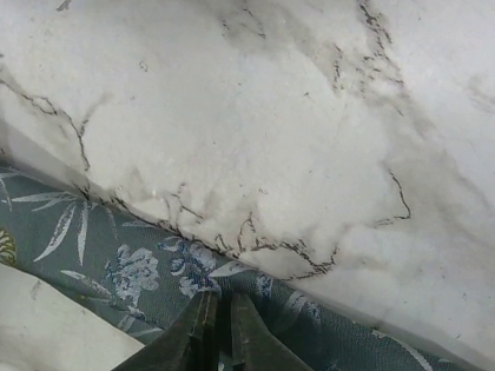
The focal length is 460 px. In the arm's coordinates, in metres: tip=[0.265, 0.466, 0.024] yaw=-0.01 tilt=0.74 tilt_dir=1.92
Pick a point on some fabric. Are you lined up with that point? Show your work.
Fabric: at (124, 267)
Where the gripper would land if it went straight down: (223, 305)
Gap right in the image ≈ -0.035 m
Gap up in the image ≈ 0.011 m
Image right, in the arm's axes = (cos(yaw), sin(yaw)) = (cos(-0.01), sin(-0.01)) = (1.000, -0.010)
Image up, in the arm's axes = (-sin(yaw), cos(yaw)) = (0.010, 1.000)
Move = gap right × image right + gap up × image up = -0.035 × (1.000, -0.010) + 0.011 × (0.010, 1.000) = (-0.035, 0.011) m
Goal = tip + move = (0.265, 0.466) + (-0.035, 0.011) = (0.230, 0.477) m
Length of the move = √((-0.035)² + 0.011²) = 0.037 m
Lined up (within 0.02 m)? 0.037 ≥ 0.02, so no
